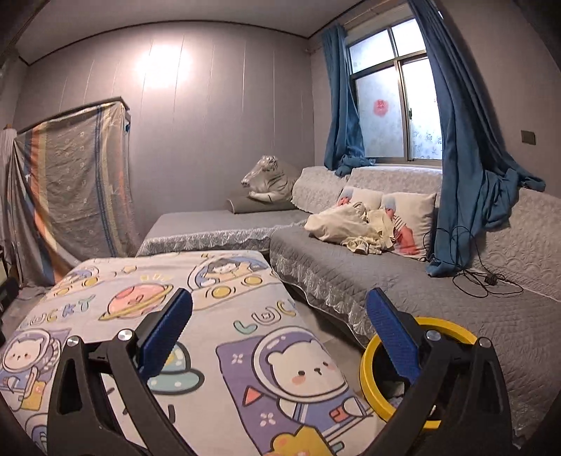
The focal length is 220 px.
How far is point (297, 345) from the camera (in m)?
0.31
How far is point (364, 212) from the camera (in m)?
1.25
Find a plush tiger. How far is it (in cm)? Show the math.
Pixel: (271, 179)
Opposite edges: (262, 201), (275, 157)
Apparent size = √((275 - 262)² + (201 - 157)²) = 46 px
Physical size ≈ 49.5 cm
Distance = focal length · physical size / apparent size = 220 · 49.5 / 46 = 236.7 cm
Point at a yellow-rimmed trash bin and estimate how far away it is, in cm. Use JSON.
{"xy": [429, 322], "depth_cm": 34.7}
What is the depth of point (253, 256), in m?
0.70
